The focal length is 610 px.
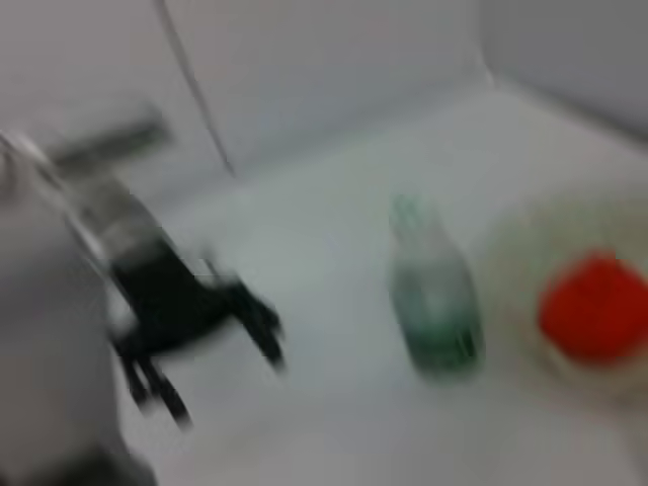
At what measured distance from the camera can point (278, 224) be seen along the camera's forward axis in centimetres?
77.0

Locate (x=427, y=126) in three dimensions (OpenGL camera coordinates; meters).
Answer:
(0.137, 0.168, -0.871)

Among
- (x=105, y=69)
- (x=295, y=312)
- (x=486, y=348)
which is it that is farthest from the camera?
(x=105, y=69)

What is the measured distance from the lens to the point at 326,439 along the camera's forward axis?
48.5 cm

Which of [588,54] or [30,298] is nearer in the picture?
[588,54]

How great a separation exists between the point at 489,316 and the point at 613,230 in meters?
0.130

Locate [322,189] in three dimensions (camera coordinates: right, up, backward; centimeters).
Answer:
(-1.1, 7.2, -80.8)

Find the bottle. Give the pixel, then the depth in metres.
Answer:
(432, 295), 0.415 metres

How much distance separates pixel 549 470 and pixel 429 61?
1.998 ft

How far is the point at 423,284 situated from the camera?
1.374 feet

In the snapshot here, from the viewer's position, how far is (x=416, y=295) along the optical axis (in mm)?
418

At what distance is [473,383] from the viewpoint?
19.20 inches

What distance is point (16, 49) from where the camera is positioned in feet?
2.278

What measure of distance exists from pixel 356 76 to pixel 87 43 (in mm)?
341

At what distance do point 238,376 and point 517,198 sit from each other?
0.353 metres

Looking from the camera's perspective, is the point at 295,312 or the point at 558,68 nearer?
the point at 295,312

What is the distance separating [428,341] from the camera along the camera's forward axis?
0.425m

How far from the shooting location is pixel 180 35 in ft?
2.433
